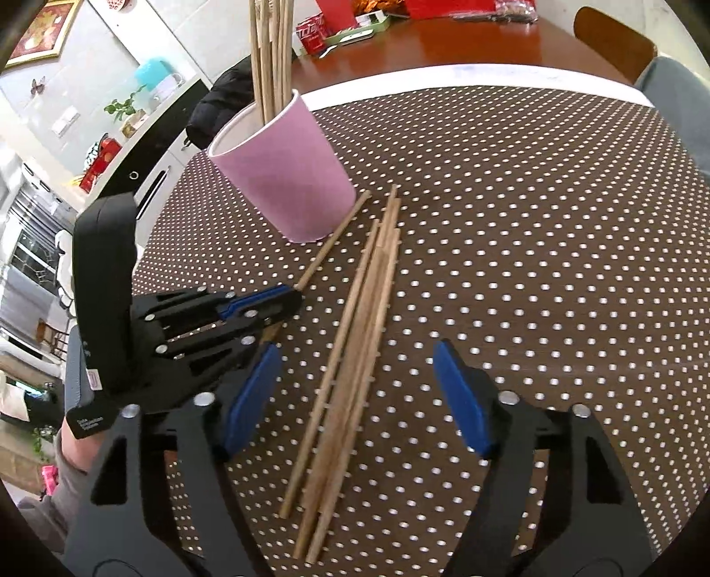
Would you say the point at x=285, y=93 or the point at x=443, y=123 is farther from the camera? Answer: the point at x=443, y=123
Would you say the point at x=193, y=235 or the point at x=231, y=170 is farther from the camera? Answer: the point at x=193, y=235
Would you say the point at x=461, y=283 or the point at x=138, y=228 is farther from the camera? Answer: the point at x=138, y=228
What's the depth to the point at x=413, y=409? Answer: about 0.135 m
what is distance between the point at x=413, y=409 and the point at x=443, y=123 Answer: about 0.254 m
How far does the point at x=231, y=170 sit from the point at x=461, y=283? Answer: about 0.164 m
